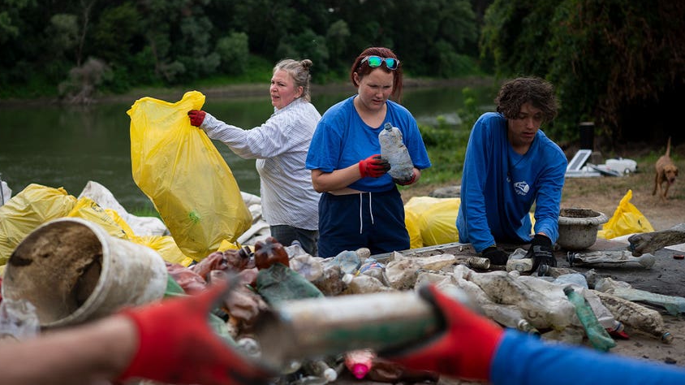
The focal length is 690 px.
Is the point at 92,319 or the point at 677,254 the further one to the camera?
the point at 677,254

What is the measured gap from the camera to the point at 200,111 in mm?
3930

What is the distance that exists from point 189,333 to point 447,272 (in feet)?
6.46

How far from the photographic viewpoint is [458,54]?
45997mm

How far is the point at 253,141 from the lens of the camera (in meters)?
3.67

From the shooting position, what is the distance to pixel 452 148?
14122mm

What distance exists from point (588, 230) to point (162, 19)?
3262 centimetres

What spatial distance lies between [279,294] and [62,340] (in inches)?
50.7

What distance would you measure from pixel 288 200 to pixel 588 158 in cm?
783

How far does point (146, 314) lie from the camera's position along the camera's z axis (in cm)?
109

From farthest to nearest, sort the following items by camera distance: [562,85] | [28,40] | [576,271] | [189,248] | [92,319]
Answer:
1. [28,40]
2. [562,85]
3. [189,248]
4. [576,271]
5. [92,319]

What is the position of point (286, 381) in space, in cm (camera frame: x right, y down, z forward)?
(-17, 57, 209)

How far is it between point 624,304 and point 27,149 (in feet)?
53.3

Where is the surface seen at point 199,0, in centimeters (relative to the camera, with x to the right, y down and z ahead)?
(-710, -951, 3416)

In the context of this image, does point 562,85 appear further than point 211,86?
No

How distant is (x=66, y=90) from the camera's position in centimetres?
2840

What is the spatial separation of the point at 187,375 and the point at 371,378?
3.89 ft

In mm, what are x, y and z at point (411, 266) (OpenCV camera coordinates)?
(282, 298, 2801)

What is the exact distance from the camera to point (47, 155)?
613 inches

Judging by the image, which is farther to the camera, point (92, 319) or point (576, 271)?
point (576, 271)

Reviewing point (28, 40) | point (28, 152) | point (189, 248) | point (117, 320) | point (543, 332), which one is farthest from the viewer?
point (28, 40)

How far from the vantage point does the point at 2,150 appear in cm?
1605

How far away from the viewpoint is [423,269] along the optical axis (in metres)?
2.89
